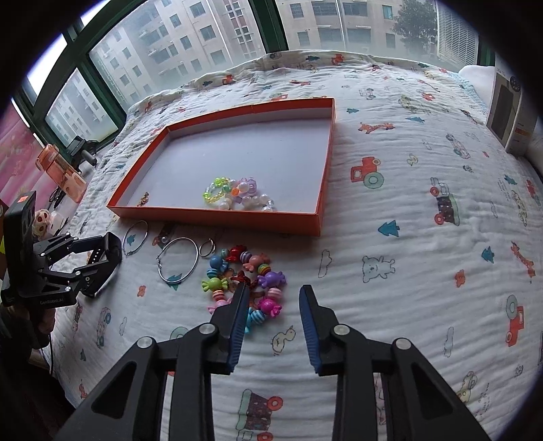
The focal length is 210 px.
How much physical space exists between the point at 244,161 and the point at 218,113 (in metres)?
0.127

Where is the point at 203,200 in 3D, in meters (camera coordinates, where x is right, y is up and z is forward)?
(-0.075, 0.038, 0.217)

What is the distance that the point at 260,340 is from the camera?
0.134 m

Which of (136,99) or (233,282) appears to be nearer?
(233,282)

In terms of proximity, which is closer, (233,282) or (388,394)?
(388,394)

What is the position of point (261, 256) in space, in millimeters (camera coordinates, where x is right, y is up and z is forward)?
(-9, -17, 163)

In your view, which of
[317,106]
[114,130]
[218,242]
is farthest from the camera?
[114,130]

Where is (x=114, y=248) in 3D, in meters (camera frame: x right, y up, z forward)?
(-0.199, -0.017, 0.207)

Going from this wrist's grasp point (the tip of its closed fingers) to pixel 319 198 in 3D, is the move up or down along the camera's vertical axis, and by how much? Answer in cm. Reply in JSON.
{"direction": "up", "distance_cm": 6.1}

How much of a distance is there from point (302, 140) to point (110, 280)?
29.5 cm

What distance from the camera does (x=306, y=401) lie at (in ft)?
0.337

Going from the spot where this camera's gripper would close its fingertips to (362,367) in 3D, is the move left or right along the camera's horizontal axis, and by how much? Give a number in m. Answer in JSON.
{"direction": "right", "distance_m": 0.028}

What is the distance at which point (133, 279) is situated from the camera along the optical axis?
0.191 metres

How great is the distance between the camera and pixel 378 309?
123 millimetres

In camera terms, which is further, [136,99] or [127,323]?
[136,99]

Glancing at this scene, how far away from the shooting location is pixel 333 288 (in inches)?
5.52

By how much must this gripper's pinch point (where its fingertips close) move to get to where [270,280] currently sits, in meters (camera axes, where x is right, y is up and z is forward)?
(-0.002, 0.005, 0.016)

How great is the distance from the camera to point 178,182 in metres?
0.250

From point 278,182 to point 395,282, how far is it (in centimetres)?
13.9

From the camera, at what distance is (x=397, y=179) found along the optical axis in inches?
6.76

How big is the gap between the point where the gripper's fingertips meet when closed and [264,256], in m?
0.040

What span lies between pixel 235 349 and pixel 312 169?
0.578 ft

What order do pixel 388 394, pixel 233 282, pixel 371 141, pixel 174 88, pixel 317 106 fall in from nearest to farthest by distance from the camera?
pixel 388 394
pixel 233 282
pixel 371 141
pixel 317 106
pixel 174 88

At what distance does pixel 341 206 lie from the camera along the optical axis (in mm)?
174

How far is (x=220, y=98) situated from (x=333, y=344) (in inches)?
18.89

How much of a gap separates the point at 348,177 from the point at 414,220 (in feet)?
0.250

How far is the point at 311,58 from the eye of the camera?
346mm
